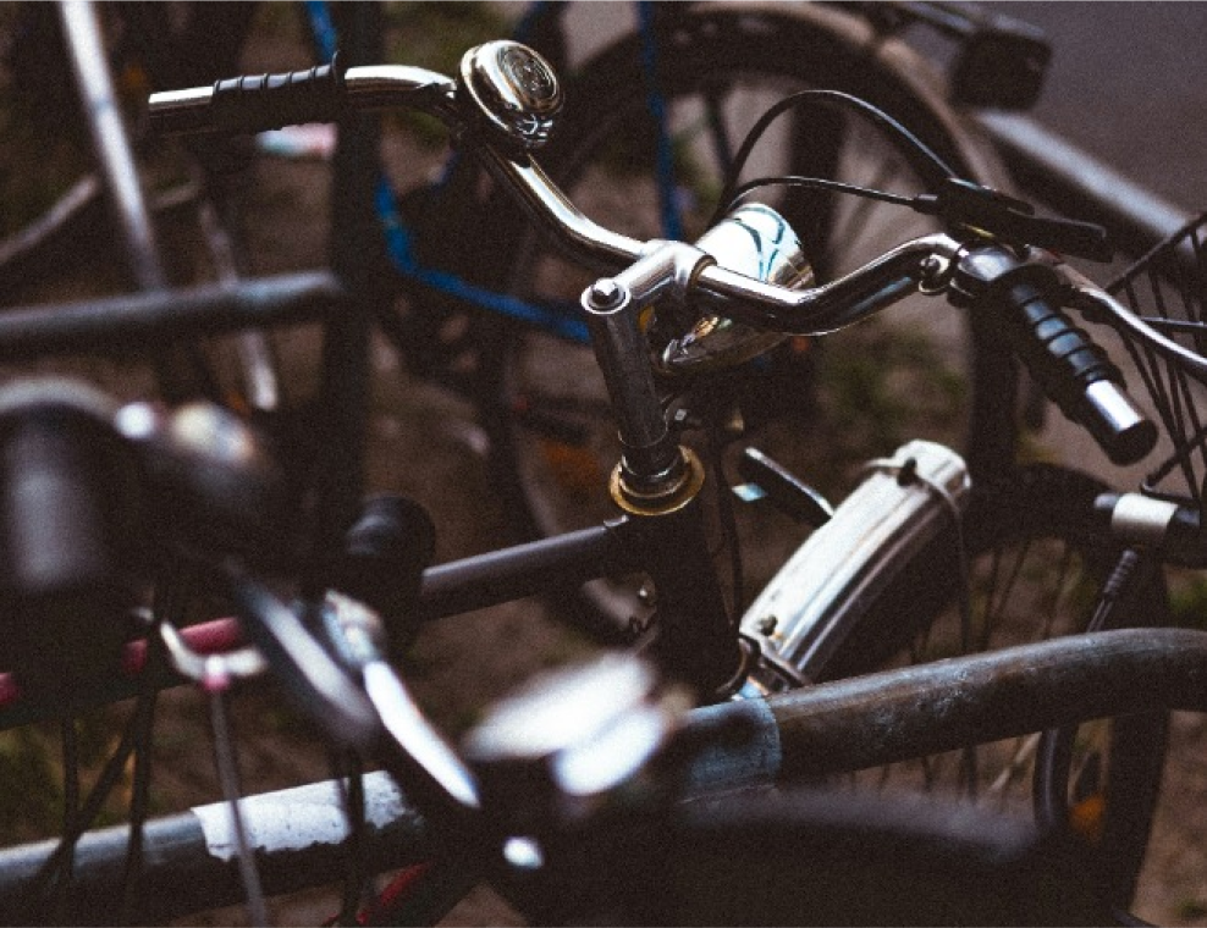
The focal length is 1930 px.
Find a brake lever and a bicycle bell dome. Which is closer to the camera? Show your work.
Brake lever: at (1014, 221), depth ≈ 100.3 cm
Bicycle bell dome: at (512, 90), depth ≈ 110.7 cm
Comparison: 100.3 < 110.7
Closer: brake lever
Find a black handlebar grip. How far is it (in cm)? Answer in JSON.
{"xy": [1068, 360], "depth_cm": 94.9}
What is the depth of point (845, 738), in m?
1.07
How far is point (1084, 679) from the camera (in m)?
1.09
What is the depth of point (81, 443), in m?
0.85
